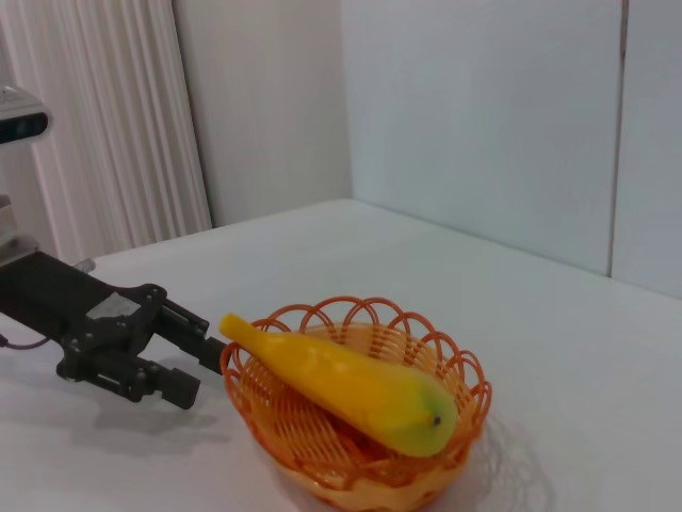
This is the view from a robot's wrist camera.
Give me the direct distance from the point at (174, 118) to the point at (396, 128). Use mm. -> About 987 millimeters, straight-line.
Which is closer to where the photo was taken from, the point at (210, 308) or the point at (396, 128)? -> The point at (210, 308), by the look of it.
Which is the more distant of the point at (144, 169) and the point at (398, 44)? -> The more distant is the point at (144, 169).
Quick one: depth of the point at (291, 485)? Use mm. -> I'd say 332 millimeters.
